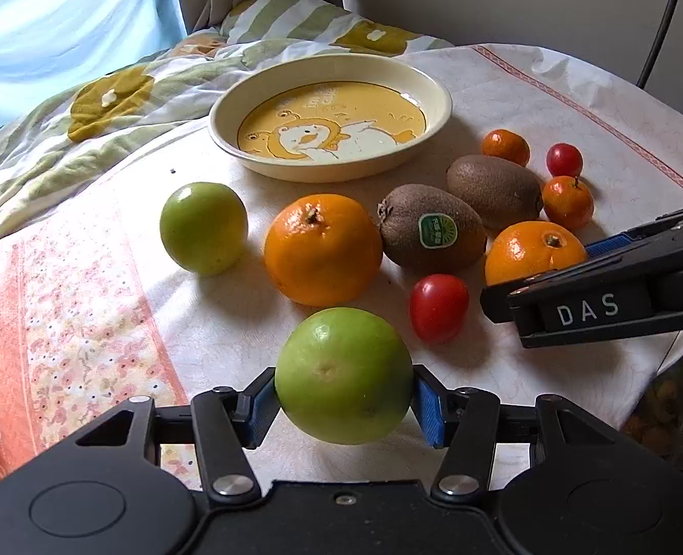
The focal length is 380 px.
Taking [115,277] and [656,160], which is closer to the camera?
[115,277]

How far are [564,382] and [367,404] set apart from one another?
12.4cm

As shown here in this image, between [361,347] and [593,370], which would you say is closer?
[361,347]

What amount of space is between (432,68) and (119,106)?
2.397ft

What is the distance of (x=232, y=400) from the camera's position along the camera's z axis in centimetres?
10.5

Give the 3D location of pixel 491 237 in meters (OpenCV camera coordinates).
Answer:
(0.096, -0.026, 0.232)

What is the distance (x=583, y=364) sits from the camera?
6.92 inches

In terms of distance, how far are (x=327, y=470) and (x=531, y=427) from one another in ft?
0.340

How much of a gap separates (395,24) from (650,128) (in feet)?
3.673

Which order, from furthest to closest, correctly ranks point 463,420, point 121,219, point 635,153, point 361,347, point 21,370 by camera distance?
point 635,153 > point 121,219 > point 21,370 > point 361,347 > point 463,420

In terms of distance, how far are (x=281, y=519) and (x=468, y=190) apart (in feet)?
0.711

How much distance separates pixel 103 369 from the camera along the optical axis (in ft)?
0.638

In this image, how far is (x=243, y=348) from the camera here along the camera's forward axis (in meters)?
0.200

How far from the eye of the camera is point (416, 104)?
320 millimetres

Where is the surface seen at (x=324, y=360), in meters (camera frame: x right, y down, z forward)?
(-0.005, 0.026, 0.119)

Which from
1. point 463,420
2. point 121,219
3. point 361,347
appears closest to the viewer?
point 463,420

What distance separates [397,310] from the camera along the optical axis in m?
0.207

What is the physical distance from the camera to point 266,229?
0.250m

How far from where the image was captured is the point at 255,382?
0.126 metres

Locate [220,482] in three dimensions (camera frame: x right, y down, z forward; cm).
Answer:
(-2.2, 3.8, 6.0)

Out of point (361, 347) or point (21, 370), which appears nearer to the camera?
point (361, 347)

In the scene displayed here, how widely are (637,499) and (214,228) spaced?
8.43 inches

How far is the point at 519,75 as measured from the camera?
0.386m
